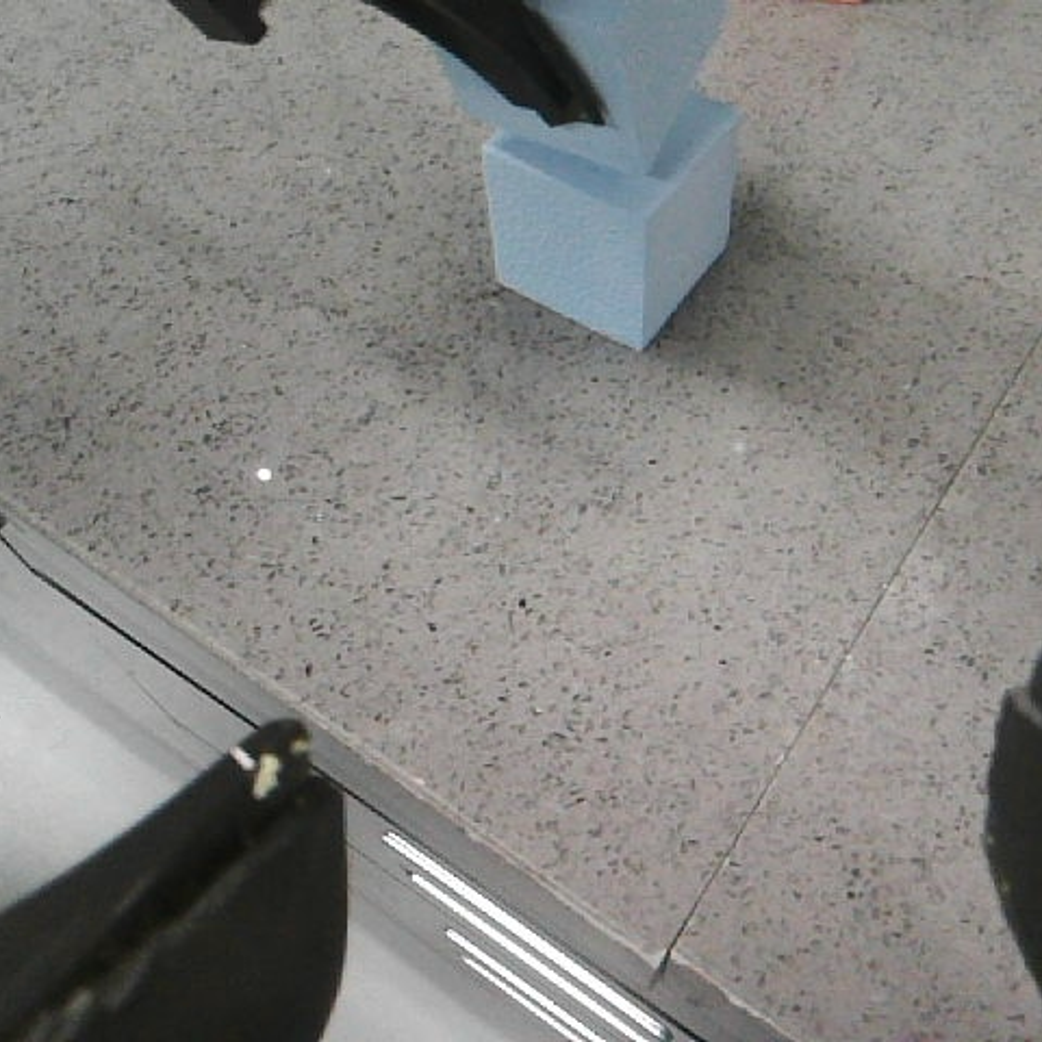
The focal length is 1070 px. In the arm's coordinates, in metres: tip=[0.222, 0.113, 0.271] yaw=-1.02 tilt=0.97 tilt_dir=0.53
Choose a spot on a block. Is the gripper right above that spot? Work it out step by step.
Block: at (606, 244)
Spot straight below the gripper: (645, 1035)
Offset right in the picture ≈ -0.008 m
Offset up in the picture ≈ 0.210 m
Picture right, in the arm's axes = (cos(yaw), sin(yaw)) = (cos(-1.02), sin(-1.02)) = (0.523, -0.852)
Picture up, in the arm's axes = (-sin(yaw), cos(yaw)) = (0.852, 0.523)
Move = offset right · picture right + offset up · picture up = -0.008 · (0.523, -0.852) + 0.210 · (0.852, 0.523) = (0.175, 0.117) m
New position = tip + move = (0.222, 0.113) + (0.175, 0.117) = (0.397, 0.230) m
Length of the move = √(0.175² + 0.117²) = 0.211 m
Lined up (within 0.02 m)? 0.211 ≥ 0.02, so no
